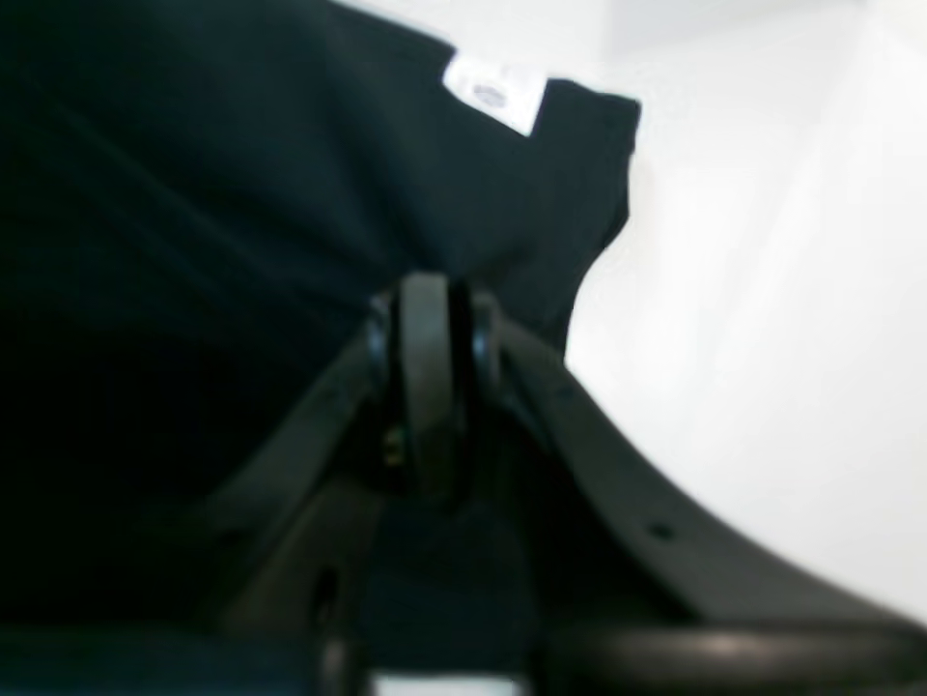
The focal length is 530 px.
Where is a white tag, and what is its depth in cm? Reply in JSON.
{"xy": [494, 88], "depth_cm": 19.7}
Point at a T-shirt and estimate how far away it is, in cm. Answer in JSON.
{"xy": [147, 177], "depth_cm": 15.9}
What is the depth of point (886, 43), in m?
0.271
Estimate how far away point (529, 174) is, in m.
0.193
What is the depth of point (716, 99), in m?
0.238
